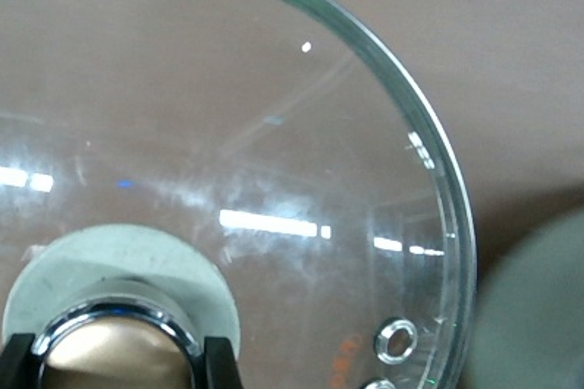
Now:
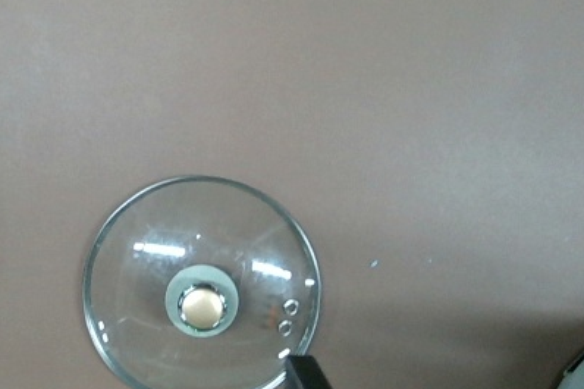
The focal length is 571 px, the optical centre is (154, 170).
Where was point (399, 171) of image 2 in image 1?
hidden
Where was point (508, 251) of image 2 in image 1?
[449, 104]
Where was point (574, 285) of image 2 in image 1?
[533, 148]
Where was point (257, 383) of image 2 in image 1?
hidden
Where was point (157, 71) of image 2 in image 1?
out of view
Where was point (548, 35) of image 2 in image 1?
out of view
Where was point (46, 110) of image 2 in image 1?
out of view
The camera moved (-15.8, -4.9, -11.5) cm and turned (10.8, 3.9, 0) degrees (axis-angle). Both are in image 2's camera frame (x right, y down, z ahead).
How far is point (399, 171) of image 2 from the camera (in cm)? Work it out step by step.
Same point in image 1: hidden, so can't triangulate
Estimated depth ≈ 57.1 cm
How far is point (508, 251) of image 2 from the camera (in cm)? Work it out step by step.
Same point in image 1: (449, 104)
Lens distortion: small
Corrected for the turn = (449, 104) rotated by (-10.8, -3.9, 0) degrees = (400, 212)
Disparity in x = 400 − 508 = -108 px
Pixels from centre = 400 − 154 = 246 px
Depth = (focal length × move right − pixels from centre × move ahead) ÷ disparity = (571 × (-15.8) − 246 × (-11.5)) ÷ (-108) = (-9021.8 − (-2829)) ÷ (-108) = -6192.8 ÷ (-108) = 57.3 cm
